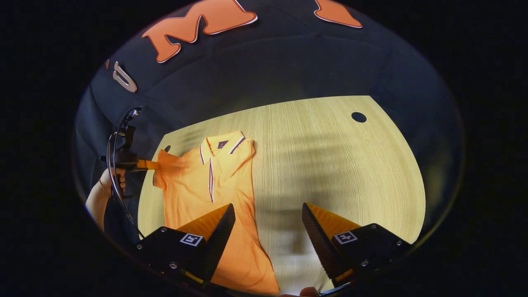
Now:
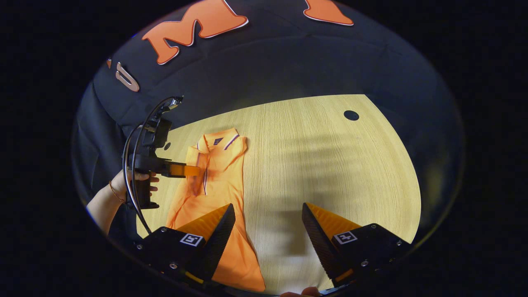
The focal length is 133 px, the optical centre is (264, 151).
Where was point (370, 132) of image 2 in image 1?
[377, 134]
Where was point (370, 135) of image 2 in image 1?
[378, 137]
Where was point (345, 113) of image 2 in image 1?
[353, 115]
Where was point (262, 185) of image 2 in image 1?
[274, 191]
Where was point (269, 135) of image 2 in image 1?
[277, 138]
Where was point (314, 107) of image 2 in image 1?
[321, 109]
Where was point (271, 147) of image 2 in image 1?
[280, 151]
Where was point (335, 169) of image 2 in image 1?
[347, 172]
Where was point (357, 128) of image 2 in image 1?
[365, 130]
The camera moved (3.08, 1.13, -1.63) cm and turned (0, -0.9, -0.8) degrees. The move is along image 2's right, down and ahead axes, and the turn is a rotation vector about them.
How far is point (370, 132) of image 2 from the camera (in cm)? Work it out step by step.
In image 1: (377, 134)
Lens distortion: too large to triangulate
Estimated depth ≈ 29.8 cm
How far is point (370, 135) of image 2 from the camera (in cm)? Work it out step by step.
In image 1: (378, 137)
Lens distortion: too large to triangulate
Estimated depth ≈ 29.3 cm
